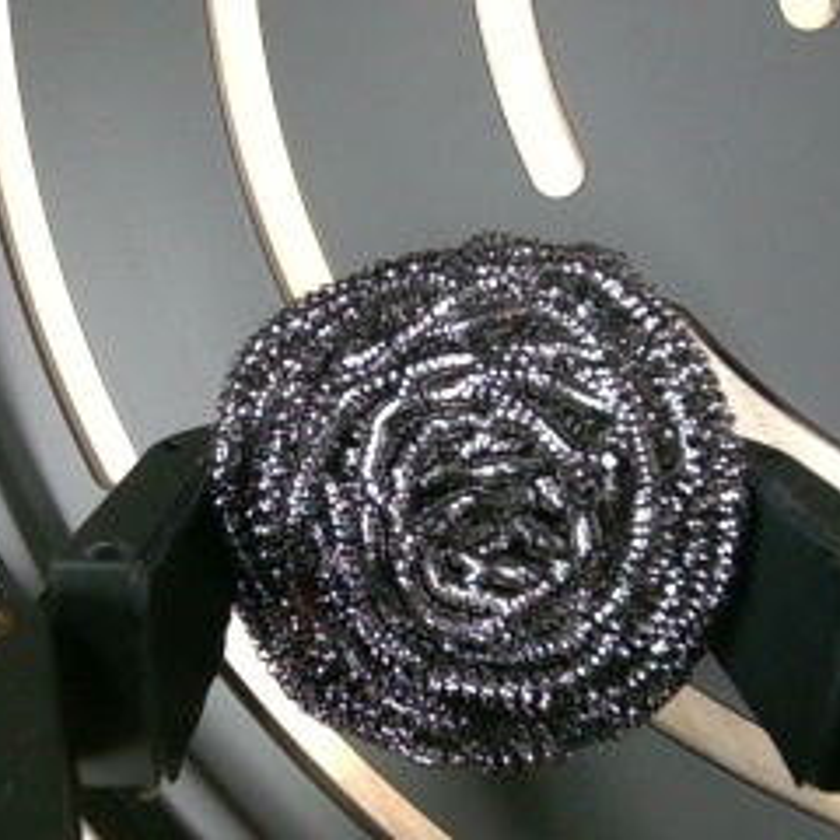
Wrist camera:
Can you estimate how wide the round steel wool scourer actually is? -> Best guess: 4.6 centimeters.
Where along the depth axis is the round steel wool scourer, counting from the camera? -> It's 6.2 centimeters away.
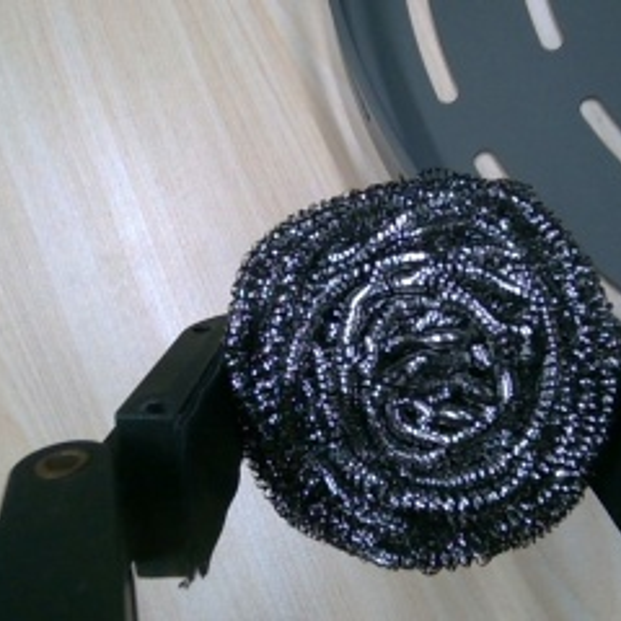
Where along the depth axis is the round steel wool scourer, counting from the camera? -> It's 6.4 centimeters away.
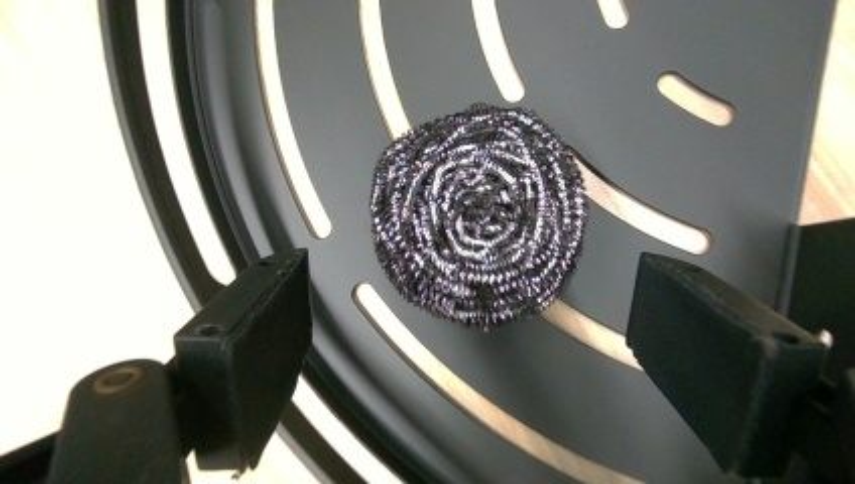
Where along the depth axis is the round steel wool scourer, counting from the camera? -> It's 10.9 centimeters away.
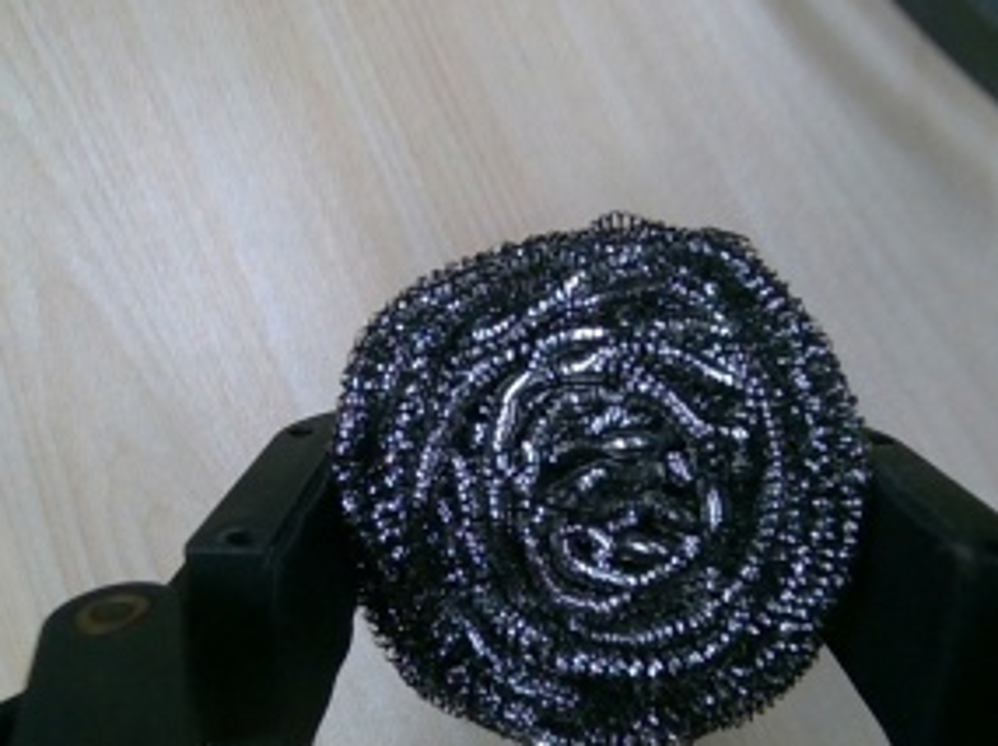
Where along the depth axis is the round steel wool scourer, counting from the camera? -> It's 6.3 centimeters away.
